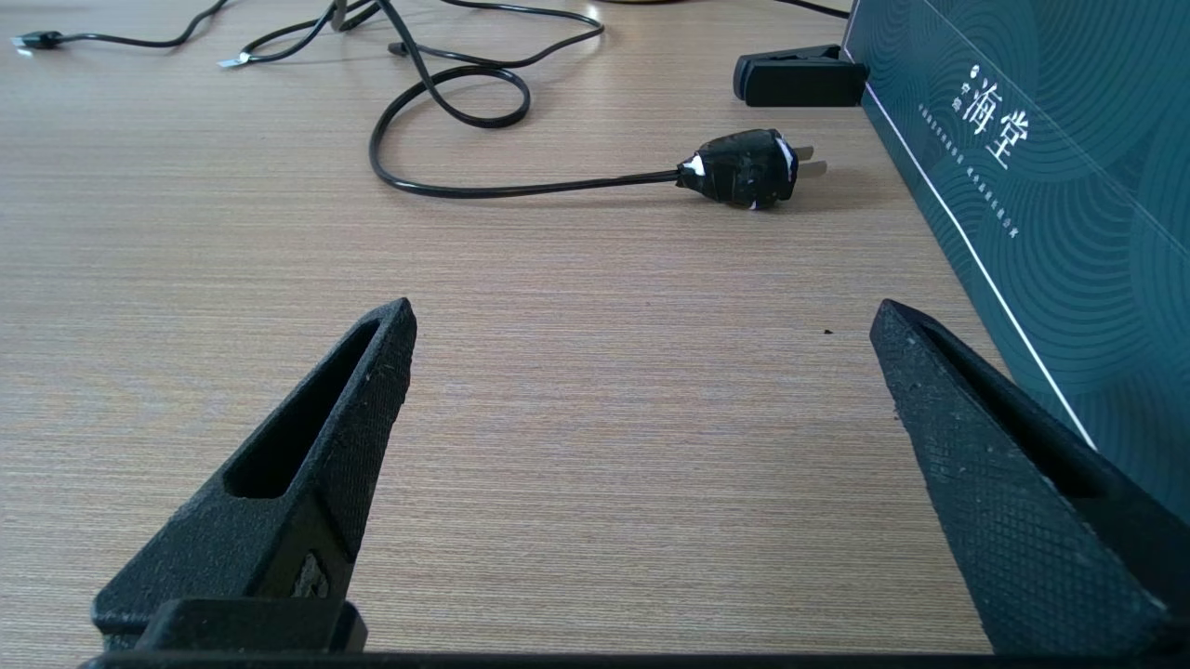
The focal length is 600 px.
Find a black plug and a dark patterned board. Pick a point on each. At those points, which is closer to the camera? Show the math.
Black plug: at (741, 170), depth ≈ 22.6 cm
Dark patterned board: at (1051, 196), depth ≈ 16.1 cm
Depths: 16.1 < 22.6
Closer: dark patterned board
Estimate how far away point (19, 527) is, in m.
0.156
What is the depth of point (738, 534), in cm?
14.6
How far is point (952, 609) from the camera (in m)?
0.131
